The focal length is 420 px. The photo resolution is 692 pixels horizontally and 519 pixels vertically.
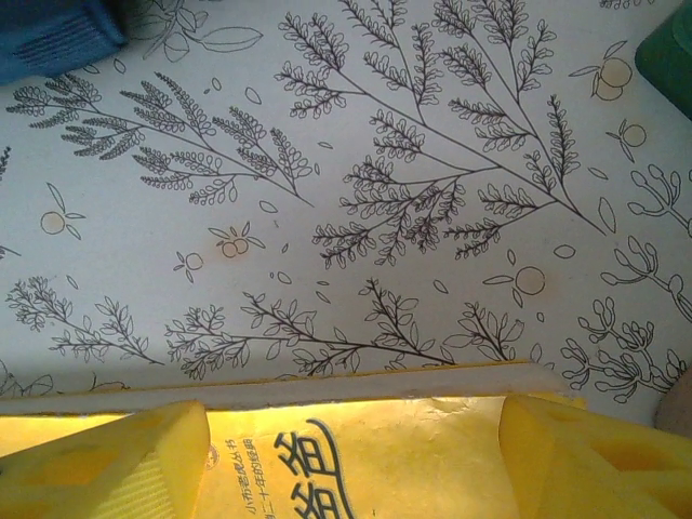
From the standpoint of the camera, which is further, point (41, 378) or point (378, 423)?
point (41, 378)

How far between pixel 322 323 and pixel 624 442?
0.09 metres

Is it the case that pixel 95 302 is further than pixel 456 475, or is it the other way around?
pixel 95 302

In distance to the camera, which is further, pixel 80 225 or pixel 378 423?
pixel 80 225

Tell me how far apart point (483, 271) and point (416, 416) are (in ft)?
0.16

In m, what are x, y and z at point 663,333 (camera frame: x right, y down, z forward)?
(0.097, 0.023, 0.129)

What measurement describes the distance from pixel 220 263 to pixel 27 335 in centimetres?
7.3

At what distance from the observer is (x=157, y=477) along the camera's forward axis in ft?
0.23

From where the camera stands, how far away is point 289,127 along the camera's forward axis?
0.14 m

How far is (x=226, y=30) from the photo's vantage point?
13.9 cm

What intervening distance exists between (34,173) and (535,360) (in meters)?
0.18

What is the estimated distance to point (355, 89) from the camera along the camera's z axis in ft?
0.45

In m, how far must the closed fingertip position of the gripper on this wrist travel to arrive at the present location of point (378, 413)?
0.02

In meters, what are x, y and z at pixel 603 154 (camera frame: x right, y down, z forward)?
(0.079, -0.033, 0.130)

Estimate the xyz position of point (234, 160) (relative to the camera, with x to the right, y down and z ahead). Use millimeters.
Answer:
(-38, -32, 139)

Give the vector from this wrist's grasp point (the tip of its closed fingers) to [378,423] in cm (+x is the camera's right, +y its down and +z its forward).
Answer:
(0.7, 0.8, 1.9)

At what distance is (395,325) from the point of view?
135 millimetres

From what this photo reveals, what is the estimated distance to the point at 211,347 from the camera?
0.14 m

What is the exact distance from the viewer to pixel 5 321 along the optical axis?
0.14 meters

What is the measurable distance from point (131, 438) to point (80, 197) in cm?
10.3

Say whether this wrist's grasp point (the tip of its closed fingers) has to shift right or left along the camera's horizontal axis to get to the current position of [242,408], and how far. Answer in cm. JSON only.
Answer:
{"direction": "left", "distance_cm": 3.1}

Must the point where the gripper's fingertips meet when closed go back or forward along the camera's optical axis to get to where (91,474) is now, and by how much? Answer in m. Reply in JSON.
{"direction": "back", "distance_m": 0.021}

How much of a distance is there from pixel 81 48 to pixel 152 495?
13.6 centimetres

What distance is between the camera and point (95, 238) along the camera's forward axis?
142 mm

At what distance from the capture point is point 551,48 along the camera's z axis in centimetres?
13.1
